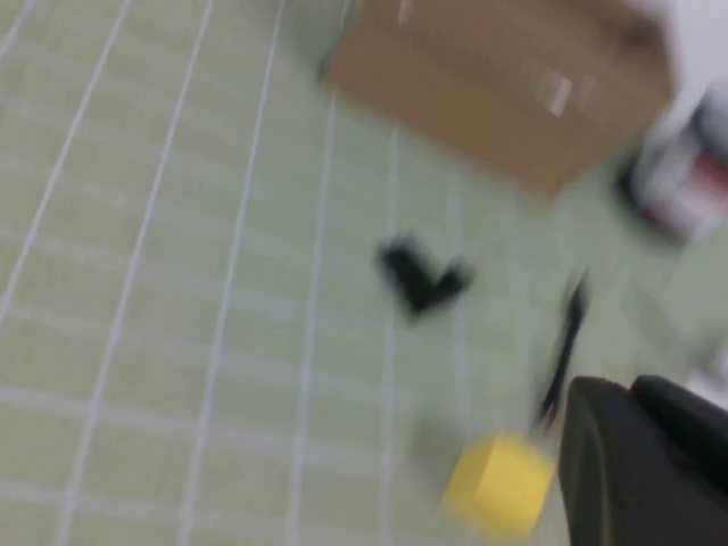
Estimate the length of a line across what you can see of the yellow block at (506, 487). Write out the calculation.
Physical size ≈ 4.7 cm
Endpoints: (457, 463), (542, 505)
Apparent size = √((542 - 457)² + (505 - 463)²) = 95 px
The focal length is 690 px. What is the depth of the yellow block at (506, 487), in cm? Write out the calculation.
Depth = focal length · physical size / apparent size = 690 · 4.7 / 95 = 34.1 cm
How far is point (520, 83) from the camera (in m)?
0.443
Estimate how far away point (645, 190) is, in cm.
55.4
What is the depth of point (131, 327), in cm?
33.6
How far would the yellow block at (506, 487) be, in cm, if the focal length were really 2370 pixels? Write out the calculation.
Depth = focal length · physical size / apparent size = 2370 · 4.7 / 95 = 117.3 cm
